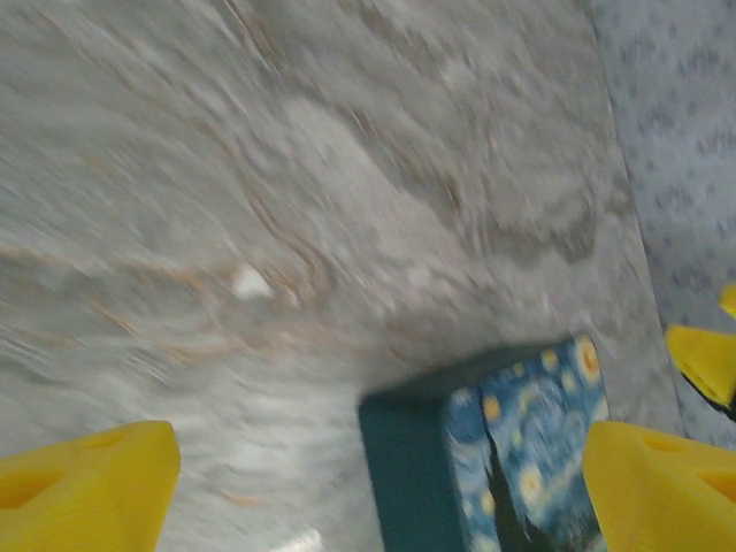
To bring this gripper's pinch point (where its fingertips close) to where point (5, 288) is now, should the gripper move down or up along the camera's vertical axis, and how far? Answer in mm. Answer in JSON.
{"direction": "up", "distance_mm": 30}

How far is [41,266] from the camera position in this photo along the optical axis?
0.194 meters

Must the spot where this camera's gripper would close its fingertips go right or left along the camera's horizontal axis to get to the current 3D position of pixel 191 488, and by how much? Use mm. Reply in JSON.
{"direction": "left", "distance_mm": 89}

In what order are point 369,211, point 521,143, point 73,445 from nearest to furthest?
point 73,445 < point 369,211 < point 521,143

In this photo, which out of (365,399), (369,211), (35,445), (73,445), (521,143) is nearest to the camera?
(73,445)

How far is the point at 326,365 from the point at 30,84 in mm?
203

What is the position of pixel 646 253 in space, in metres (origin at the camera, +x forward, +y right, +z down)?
(0.676, 0.413, -0.035)

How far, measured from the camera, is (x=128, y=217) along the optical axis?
0.219 m

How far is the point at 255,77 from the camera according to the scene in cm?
27.9

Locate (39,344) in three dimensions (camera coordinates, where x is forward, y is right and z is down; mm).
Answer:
(189, -141, 29)

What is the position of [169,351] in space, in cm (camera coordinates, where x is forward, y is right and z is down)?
(22.1, -10.0, 3.7)

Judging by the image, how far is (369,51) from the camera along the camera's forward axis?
34.7 cm

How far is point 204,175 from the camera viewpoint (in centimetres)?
24.7

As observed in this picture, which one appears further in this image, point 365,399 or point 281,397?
point 365,399

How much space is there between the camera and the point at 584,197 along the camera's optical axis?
21.11 inches

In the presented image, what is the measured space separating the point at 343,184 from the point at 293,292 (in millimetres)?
86

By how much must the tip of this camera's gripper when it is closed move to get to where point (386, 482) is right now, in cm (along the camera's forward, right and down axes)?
(17.3, 0.7, 8.7)

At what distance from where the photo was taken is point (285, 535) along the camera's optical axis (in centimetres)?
24.0

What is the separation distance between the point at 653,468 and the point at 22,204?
24.0 cm

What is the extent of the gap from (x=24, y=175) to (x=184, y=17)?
0.128 metres

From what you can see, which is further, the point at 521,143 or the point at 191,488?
the point at 521,143

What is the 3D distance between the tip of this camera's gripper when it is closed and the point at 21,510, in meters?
0.059

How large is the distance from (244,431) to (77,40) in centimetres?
21.2

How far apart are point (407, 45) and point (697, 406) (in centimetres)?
63.1

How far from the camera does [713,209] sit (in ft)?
2.000

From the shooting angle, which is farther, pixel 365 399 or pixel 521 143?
pixel 521 143

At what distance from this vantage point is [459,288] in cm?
36.4
